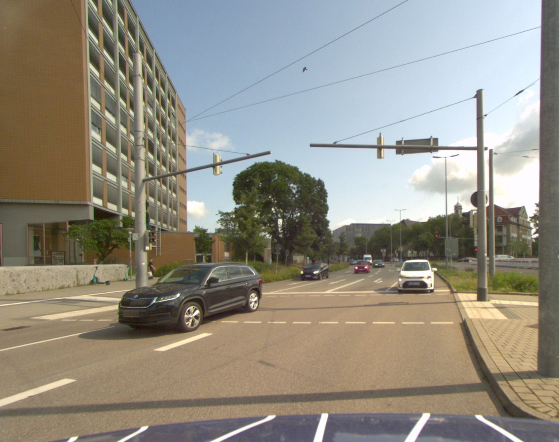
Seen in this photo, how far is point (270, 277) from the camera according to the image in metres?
23.1

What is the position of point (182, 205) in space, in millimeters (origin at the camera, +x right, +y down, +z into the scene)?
(-21111, -3102, 74218)

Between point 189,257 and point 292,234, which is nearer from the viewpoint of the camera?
point 189,257

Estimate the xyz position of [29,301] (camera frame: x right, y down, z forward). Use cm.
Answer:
(-1081, 367, 1479)

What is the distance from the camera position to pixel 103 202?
126 feet

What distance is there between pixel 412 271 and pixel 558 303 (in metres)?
5.23

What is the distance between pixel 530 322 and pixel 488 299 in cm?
390

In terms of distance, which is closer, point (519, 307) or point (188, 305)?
point (188, 305)

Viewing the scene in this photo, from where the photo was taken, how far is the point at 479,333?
5439 mm

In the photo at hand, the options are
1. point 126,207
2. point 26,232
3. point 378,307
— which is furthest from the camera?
point 126,207

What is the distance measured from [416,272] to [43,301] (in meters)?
16.4

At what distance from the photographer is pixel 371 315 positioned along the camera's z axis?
26.4 ft

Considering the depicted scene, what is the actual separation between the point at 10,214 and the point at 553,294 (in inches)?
1736

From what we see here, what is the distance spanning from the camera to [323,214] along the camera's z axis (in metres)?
50.5

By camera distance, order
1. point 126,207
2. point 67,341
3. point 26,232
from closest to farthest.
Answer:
point 67,341
point 26,232
point 126,207

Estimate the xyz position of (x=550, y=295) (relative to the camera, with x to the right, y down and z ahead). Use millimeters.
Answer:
(10386, 2753, 9760)

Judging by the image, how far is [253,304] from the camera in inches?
391

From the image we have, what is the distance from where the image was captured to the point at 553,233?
118 feet

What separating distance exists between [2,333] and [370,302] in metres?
11.1

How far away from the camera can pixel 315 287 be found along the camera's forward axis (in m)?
18.5

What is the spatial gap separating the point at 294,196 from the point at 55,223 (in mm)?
36291

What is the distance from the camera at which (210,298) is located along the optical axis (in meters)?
7.98

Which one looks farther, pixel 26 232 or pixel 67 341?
pixel 26 232
